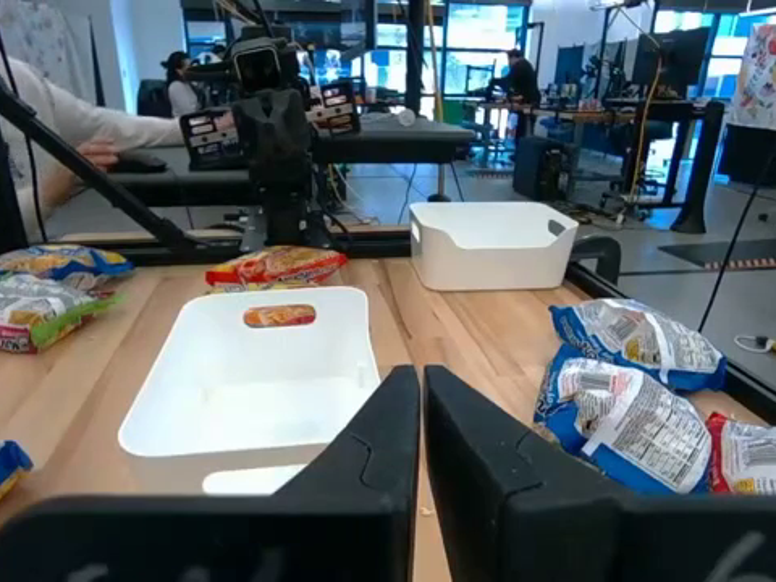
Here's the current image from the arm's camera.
### How far does the TCP still need to travel forward to reach the level of the blue packet near (624, 333)?
Approximately 32.4 cm.

### On which side, left or right, of the fingers is the blue packet near (624, 333)?
For the blue packet near (624, 333), it's right.

### In your own frame, how far and which ways do you need to move to touch the white plastic tray near (254, 393)?
I'd say 10.7 cm left, 16.8 cm down and 27.1 cm forward.

